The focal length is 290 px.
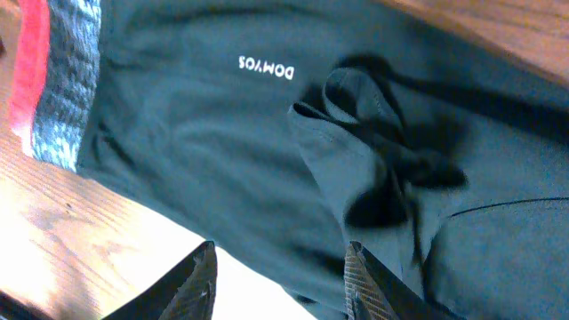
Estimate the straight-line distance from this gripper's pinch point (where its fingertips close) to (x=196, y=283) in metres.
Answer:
0.03

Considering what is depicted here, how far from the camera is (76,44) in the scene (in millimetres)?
215

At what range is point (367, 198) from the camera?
17.0cm

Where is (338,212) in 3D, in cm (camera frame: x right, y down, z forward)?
(3.5, 3.3, 17.8)

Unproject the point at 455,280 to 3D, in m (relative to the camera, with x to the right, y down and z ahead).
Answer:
(0.106, 0.074, 0.174)

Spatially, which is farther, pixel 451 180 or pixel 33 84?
pixel 33 84

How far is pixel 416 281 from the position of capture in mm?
177

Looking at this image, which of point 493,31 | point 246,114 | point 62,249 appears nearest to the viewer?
point 493,31

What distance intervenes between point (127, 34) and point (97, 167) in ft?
0.37

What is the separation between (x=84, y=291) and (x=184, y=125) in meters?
0.28

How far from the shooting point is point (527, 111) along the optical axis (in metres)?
0.15

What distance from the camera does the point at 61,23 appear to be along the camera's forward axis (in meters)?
0.21

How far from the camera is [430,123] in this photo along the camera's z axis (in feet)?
0.53

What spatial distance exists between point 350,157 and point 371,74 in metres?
0.05

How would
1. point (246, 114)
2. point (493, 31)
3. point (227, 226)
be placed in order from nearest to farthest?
1. point (493, 31)
2. point (246, 114)
3. point (227, 226)

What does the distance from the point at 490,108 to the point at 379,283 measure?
0.14 metres

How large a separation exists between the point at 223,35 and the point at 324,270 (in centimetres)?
17.6

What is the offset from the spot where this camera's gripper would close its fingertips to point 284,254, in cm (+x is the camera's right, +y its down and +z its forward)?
(0.2, 3.6, 11.8)

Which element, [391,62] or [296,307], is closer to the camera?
[391,62]

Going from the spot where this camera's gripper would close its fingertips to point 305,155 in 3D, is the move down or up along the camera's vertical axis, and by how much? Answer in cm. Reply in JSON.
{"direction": "up", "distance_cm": 3.7}

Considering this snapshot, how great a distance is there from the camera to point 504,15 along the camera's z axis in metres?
0.15

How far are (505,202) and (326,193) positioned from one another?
0.10 metres

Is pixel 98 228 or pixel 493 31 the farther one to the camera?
pixel 98 228

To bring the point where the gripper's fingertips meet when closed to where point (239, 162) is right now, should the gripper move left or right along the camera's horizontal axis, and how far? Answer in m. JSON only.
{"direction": "left", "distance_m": 0.031}

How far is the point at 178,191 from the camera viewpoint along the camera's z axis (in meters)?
0.25

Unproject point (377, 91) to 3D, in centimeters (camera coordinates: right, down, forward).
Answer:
(5.5, -3.9, 16.5)

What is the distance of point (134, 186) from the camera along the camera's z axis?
0.802ft
